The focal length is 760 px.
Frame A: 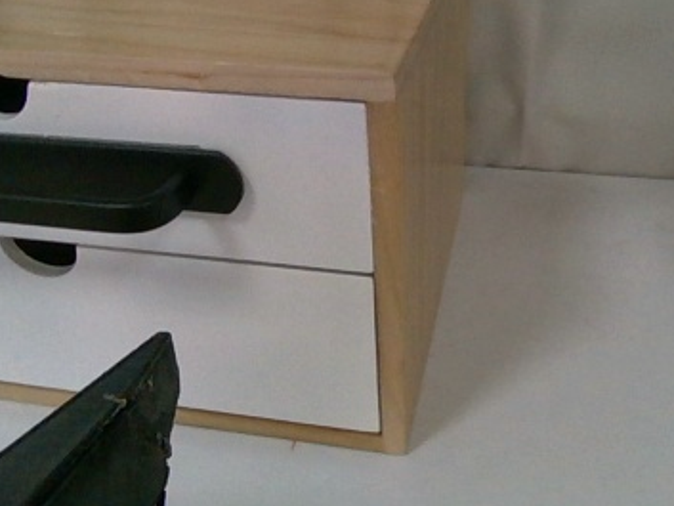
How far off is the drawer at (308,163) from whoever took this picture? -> approx. 29.5 cm
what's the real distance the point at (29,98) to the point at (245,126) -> approx. 9.2 cm
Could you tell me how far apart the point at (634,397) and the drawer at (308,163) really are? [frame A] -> approx. 23.8 cm
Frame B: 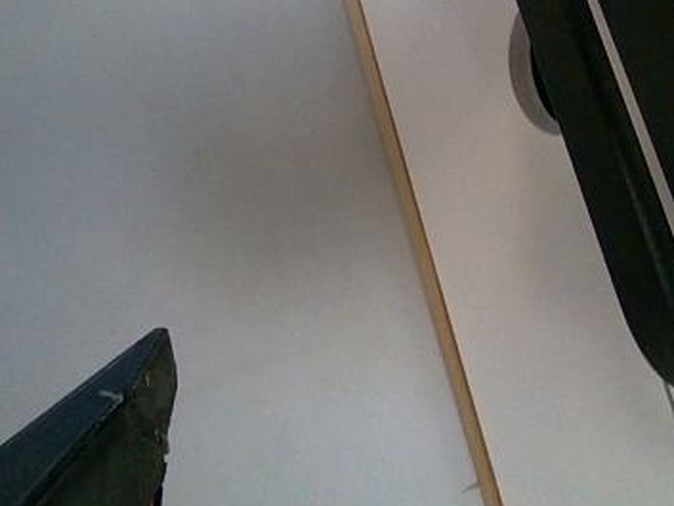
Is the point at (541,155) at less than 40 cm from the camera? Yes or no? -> yes
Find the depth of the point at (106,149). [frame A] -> approx. 31.2 cm
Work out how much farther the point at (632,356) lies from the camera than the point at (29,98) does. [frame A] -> approx. 12.1 cm
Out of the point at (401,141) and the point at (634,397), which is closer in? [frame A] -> the point at (401,141)
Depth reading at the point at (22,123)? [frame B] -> approx. 26.3 cm
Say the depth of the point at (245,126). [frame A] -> approx. 29.3 cm
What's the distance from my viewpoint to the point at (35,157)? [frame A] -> approx. 31.8 cm
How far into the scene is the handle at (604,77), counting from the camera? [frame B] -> approx. 13.6 cm
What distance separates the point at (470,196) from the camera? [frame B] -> approx. 24.5 cm
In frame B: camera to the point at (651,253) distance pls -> approx. 12.9 cm
